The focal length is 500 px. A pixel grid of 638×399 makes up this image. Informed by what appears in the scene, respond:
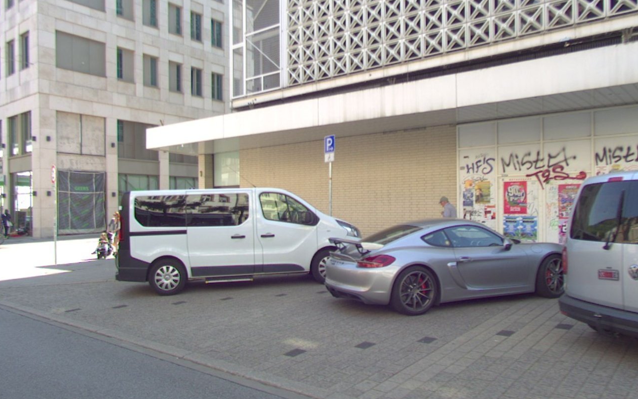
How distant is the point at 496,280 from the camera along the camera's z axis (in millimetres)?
7257

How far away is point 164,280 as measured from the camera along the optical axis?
8.99 m

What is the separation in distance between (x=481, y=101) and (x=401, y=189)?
15.4 feet

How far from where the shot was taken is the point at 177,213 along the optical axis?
916 cm

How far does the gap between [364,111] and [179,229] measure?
597 centimetres

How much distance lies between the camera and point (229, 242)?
30.3ft

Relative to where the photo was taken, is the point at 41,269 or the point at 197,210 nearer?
the point at 197,210

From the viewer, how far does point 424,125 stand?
48.1ft

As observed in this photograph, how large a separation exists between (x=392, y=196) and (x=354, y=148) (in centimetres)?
209

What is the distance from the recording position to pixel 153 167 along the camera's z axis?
119 feet

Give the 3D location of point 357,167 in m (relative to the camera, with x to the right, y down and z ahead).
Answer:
(1.25, -1.01, 16.20)

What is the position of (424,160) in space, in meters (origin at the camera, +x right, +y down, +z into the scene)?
(3.13, -1.11, 14.72)

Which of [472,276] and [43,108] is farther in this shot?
[43,108]

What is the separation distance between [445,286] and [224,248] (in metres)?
4.21

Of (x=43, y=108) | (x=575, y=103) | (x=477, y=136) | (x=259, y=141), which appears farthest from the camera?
(x=43, y=108)

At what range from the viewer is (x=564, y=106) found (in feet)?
40.4

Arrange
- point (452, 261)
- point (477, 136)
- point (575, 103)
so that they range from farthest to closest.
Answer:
point (477, 136) → point (575, 103) → point (452, 261)

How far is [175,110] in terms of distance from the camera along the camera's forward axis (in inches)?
1491

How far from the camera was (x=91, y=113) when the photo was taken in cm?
3273

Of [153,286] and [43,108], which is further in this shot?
[43,108]

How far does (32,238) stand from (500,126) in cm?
2880

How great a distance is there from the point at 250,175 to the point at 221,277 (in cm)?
1035

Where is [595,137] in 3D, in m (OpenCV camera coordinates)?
(6.61, -1.44, 11.95)
